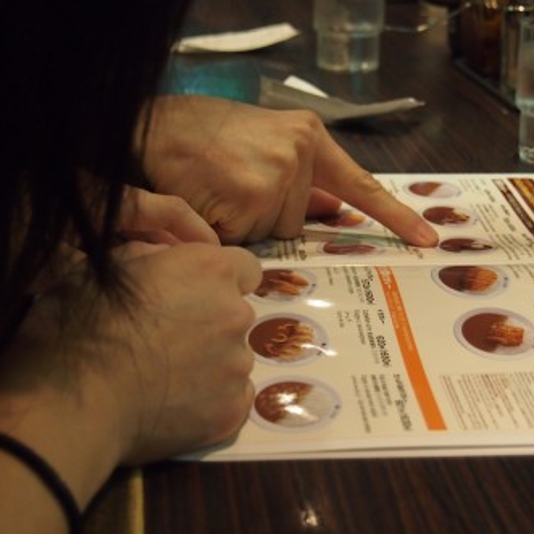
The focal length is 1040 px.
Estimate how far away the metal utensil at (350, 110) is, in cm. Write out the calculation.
Edge pixels: (260, 82), (423, 105)
Real size ≈ 18.1 cm
Size in the image = √((423 − 260)² + (105 − 82)²) = 165 px
Depth = focal length × real size ÷ size in the image = 1040 × 18.1 ÷ 165 = 114.1 cm
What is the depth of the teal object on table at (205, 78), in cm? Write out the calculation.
Edge pixels: (165, 71), (260, 83)
Real size ≈ 12.4 cm
Size in the image = √((260 − 165)² + (83 − 71)²) = 96 px
Depth = focal length × real size ÷ size in the image = 1040 × 12.4 ÷ 96 = 134.3 cm
